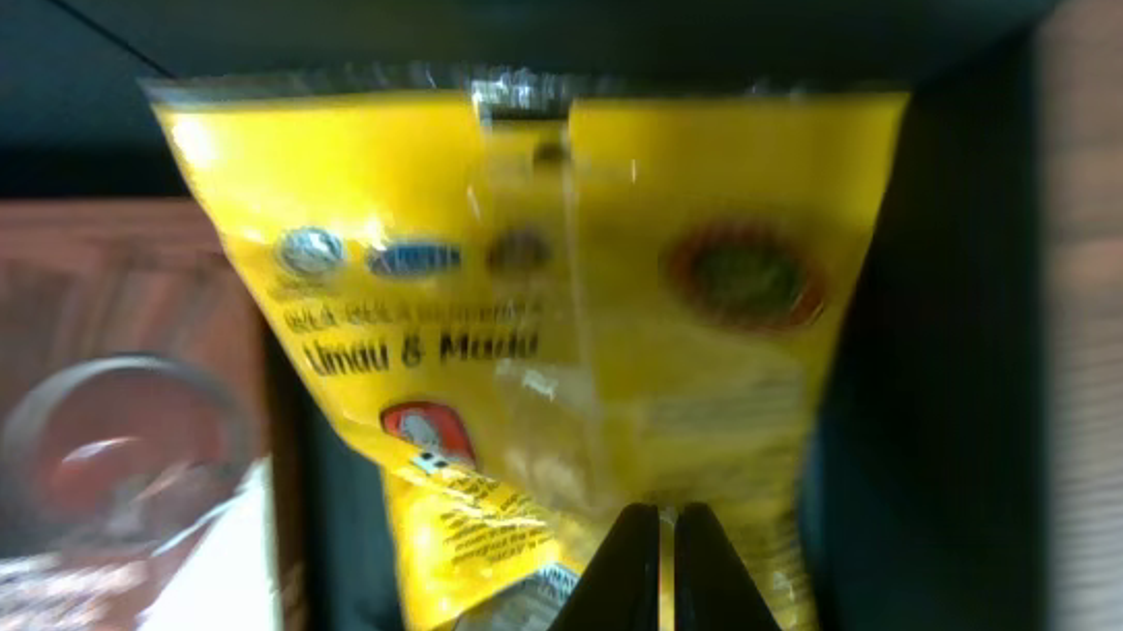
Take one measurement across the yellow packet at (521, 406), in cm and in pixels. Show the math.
True size ≈ 8.5 cm
Edge pixels: (518, 582), (527, 123)
Apparent size = sqrt((527 - 518)^2 + (582 - 123)^2) = 459 px
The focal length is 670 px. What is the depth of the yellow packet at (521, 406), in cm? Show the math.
Distance from the camera = focal length * true size / apparent size = 670 * 8.5 / 459 = 12.4 cm
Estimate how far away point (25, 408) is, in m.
0.107
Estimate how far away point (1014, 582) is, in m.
0.180
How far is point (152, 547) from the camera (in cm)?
10.9
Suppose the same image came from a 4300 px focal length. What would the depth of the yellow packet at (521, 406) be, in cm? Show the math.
Distance from the camera = focal length * true size / apparent size = 4300 * 8.5 / 459 = 79.6 cm
